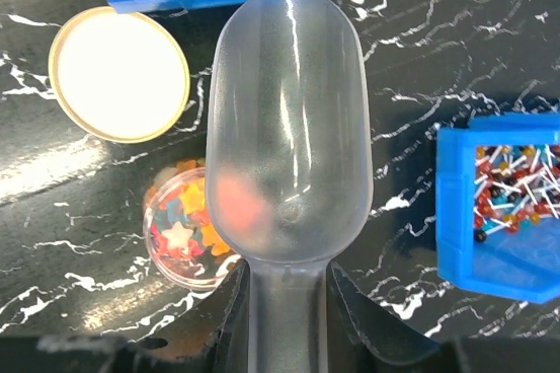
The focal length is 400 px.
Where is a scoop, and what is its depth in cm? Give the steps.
Location: (291, 174)
Edge pixels: (213, 222), (364, 222)
Apparent span = 364 - 213 = 151 px
True span: about 5.2 cm
Distance = focal length * true span / apparent span = 400 * 5.2 / 151 = 13.8 cm
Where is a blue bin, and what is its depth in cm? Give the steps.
Location: (536, 264)
Edge pixels: (525, 115), (525, 300)
Apparent span = 300 - 115 = 185 px
True span: about 16.3 cm
Distance = focal length * true span / apparent span = 400 * 16.3 / 185 = 35.2 cm
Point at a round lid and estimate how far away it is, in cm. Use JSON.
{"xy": [120, 76], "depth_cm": 26.8}
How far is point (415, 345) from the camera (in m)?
0.07
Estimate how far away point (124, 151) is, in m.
0.28
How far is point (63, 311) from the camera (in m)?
0.30
